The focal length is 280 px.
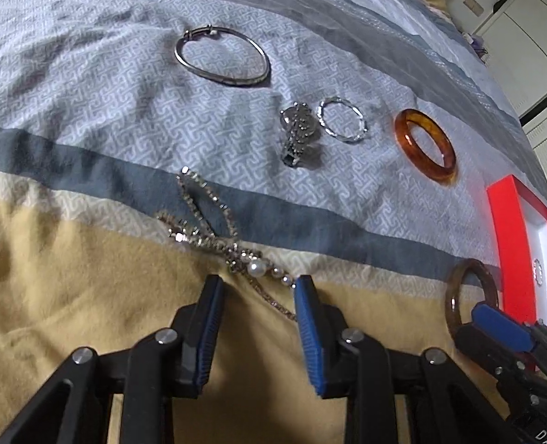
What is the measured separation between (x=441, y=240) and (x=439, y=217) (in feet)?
0.063

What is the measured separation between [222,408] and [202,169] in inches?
4.17

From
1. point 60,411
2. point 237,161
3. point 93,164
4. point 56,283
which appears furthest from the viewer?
point 237,161

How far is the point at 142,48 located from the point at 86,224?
120 mm

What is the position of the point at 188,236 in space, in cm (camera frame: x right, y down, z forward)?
(-3.6, 0.7, 11.7)

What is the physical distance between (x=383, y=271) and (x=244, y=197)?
0.290ft

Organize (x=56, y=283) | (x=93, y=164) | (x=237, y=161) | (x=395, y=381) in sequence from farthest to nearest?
(x=237, y=161), (x=93, y=164), (x=56, y=283), (x=395, y=381)

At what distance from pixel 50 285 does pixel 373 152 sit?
0.205m

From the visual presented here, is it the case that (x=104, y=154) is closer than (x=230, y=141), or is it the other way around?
(x=104, y=154)

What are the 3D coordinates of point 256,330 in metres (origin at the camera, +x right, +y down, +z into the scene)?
(-0.007, 0.045, 0.111)

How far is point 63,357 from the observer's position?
0.078 meters

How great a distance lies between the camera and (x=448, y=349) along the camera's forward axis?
0.506ft

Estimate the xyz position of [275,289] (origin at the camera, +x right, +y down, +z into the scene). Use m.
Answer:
(0.001, 0.030, 0.123)

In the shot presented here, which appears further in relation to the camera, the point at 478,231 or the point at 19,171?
the point at 478,231

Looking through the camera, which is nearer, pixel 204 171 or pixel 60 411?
pixel 60 411

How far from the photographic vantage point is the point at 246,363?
0.342ft

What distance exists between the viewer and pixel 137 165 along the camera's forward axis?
118 millimetres

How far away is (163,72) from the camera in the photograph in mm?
142

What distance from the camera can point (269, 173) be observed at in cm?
14.3

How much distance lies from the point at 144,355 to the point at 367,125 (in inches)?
7.97

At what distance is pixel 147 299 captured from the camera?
3.97 inches

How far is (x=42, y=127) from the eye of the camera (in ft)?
0.333

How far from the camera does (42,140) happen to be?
3.96 inches
